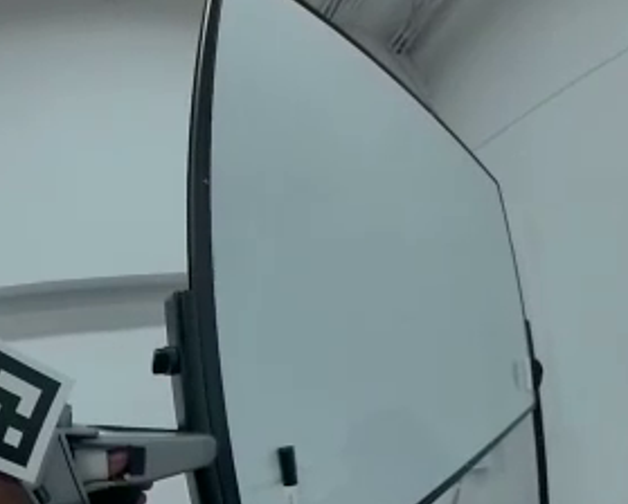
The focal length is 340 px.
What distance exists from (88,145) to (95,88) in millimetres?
284

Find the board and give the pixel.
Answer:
(343, 291)

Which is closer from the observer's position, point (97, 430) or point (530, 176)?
point (97, 430)

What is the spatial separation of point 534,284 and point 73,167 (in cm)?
194.4

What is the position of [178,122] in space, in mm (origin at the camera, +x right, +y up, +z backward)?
(-551, 540, -1405)

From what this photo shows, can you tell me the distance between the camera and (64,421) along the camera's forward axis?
189mm

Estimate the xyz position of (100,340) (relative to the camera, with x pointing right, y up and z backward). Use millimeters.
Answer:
(-768, -275, -1109)

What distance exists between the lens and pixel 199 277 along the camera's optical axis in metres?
0.308

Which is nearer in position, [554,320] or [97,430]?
[97,430]

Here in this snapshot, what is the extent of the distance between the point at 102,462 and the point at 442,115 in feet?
7.398

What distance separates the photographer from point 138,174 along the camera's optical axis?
1266 millimetres

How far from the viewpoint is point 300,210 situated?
41.9 cm

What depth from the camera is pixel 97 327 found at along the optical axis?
44.19 inches

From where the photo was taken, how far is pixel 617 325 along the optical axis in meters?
0.989

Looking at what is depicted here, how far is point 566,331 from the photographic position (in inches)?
47.04

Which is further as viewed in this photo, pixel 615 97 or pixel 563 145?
pixel 563 145

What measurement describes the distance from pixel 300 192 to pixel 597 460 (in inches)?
61.87

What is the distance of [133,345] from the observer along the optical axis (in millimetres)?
1147
